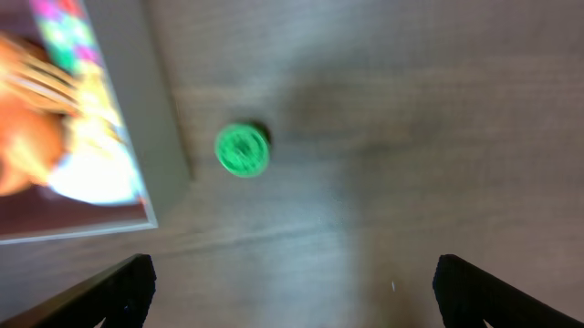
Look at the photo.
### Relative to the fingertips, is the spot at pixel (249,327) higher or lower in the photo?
Lower

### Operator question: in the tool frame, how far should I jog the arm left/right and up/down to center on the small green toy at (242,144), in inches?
1.9 in left, 1.3 in down

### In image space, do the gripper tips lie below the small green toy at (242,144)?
Yes

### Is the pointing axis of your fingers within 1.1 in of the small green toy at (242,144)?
No

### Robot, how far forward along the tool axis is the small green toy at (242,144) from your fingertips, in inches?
7.8 in

